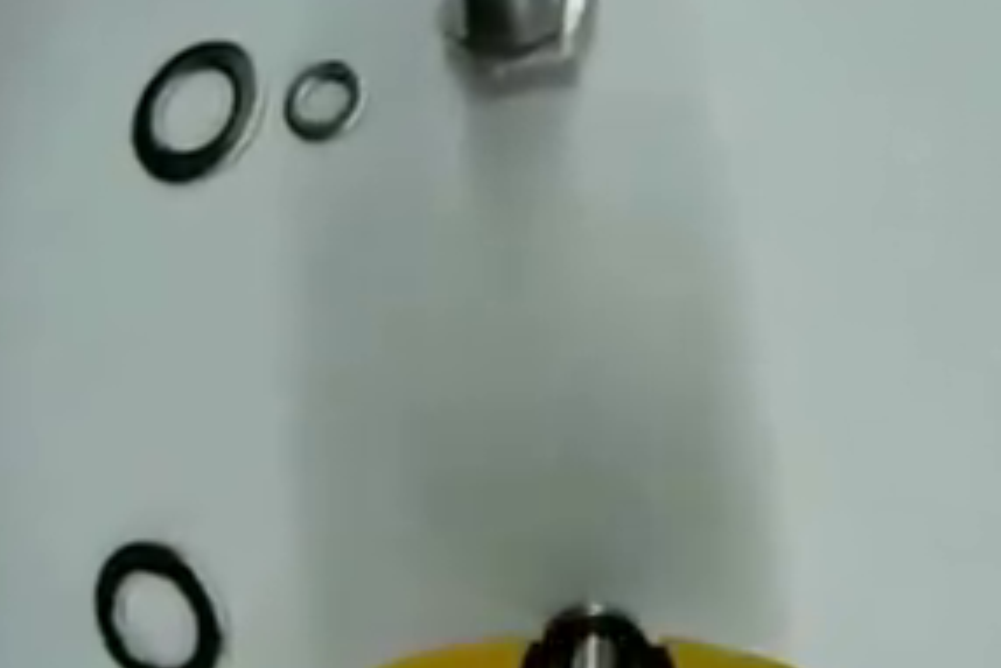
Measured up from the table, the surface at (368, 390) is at 0.000 m.
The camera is 0.140 m above the table.
